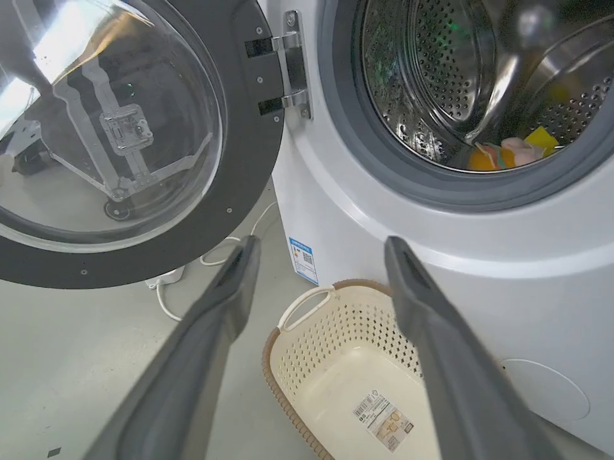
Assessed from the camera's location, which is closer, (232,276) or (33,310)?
(232,276)

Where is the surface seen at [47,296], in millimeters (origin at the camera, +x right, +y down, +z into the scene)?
(-717, 185, 860)

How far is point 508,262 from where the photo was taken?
1.189ft

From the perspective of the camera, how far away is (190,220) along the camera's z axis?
45.0 centimetres

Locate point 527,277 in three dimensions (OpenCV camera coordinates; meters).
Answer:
(0.247, 0.054, 0.341)

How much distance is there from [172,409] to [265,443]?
53.8 centimetres

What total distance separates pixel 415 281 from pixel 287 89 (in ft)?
1.383

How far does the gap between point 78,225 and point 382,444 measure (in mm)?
506

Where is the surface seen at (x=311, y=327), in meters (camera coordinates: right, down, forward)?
(0.008, 0.166, 0.532)

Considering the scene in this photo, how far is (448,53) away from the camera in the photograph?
63.2 centimetres

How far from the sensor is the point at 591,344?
32.5 cm

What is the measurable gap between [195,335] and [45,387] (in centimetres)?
81.7

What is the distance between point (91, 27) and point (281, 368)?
0.482m

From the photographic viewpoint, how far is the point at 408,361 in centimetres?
53.8

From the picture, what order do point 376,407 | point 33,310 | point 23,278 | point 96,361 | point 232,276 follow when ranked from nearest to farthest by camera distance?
point 232,276 → point 23,278 → point 376,407 → point 96,361 → point 33,310

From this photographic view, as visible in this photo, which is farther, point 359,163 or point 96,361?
point 96,361

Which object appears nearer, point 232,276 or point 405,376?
point 232,276

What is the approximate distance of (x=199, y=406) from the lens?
0.064 meters

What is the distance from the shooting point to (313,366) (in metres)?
0.563

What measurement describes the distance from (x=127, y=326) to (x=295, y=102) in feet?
2.133

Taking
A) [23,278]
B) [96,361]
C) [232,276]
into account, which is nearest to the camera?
[232,276]

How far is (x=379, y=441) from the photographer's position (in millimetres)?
468

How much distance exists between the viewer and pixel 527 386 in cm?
42.1
